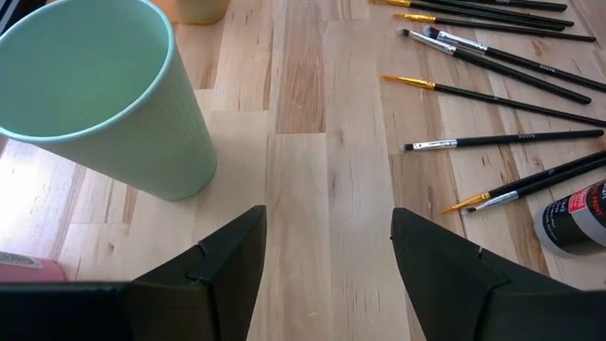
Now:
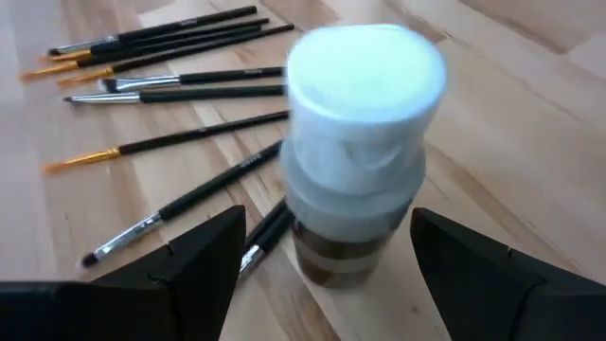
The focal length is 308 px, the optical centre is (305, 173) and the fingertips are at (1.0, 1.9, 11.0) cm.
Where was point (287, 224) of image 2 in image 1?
[540, 188]
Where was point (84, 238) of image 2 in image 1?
[403, 132]
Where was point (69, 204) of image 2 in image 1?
[395, 106]
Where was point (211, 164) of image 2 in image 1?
[492, 125]
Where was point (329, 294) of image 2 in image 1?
[557, 252]
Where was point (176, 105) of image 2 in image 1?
[475, 68]
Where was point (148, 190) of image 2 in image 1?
[446, 121]
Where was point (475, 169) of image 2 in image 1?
out of view
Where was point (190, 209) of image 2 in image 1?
[471, 147]
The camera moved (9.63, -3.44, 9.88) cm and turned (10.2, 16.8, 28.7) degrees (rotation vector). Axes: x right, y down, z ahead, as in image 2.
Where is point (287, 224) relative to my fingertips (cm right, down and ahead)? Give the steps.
In image 1: (540, 188)
Lens distortion: small
Corrected for the turn = (540, 188) rotated by (-10.2, -16.8, -28.7) degrees = (417, 158)
Disparity in x = 417 - 287 = 130 px
Pixels from centre = 417 - 305 = 112 px
Depth = (focal length * move right - pixels from centre * move ahead) / disparity = (308 * 9.63 - 112 * 9.88) / 130 = (2966.04 - 1106.56) / 130 = 1859.48 / 130 = 14.3 cm
Right of the camera = (x - centre x) * depth / focal length = (287 - 305) * 14.3 / 308 = -0.8 cm
Down from the camera = (y - centre y) * depth / focal length = (224 - 173) * 14.3 / 308 = 2.4 cm
Offset = (right, down, depth) - fingertips = (-0.8, 2.4, 14.3) - (1.0, 1.9, 11.0) = (-1.8, 0.5, 3.3) cm
If I closed now, would that point be between the fingertips? no
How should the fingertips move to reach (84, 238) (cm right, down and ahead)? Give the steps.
In image 1: (403, 132)
Lens distortion: small
Corrected for the turn = (403, 132) rotated by (-10.2, -16.8, -28.7) degrees = (296, 168)
Disparity in x = 296 - 84 = 212 px
Pixels from centre = 296 - 305 = -9 px
Depth = (focal length * move right - pixels from centre * move ahead) / disparity = (308 * 9.63 - (-9) * 9.88) / 212 = (2966.04 - (-88.92)) / 212 = 3054.96 / 212 = 14.4 cm
Right of the camera: about -10.5 cm
Down from the camera: about 3.1 cm
Offset = (right, down, depth) - fingertips = (-10.5, 3.1, 14.4) - (1.0, 1.9, 11.0) = (-11.5, 1.2, 3.4) cm
If I closed now, would that point be between the fingertips? no
